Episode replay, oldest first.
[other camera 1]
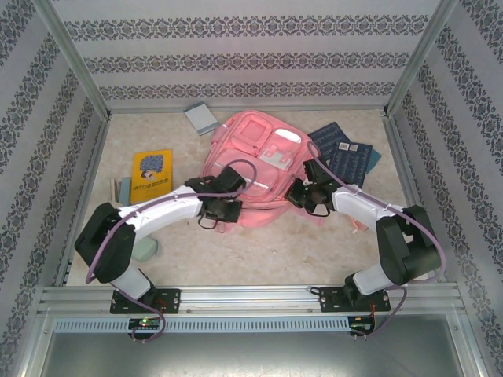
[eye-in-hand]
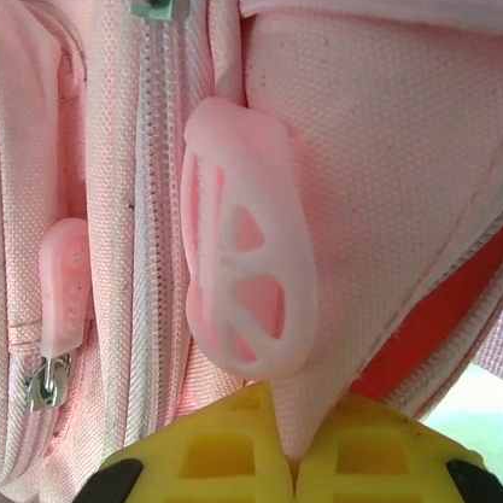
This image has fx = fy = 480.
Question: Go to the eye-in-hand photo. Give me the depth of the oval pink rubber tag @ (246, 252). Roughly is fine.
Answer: Close to 7 centimeters.

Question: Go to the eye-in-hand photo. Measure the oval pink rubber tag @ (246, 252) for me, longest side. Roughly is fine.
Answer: My estimate is 4 centimeters.

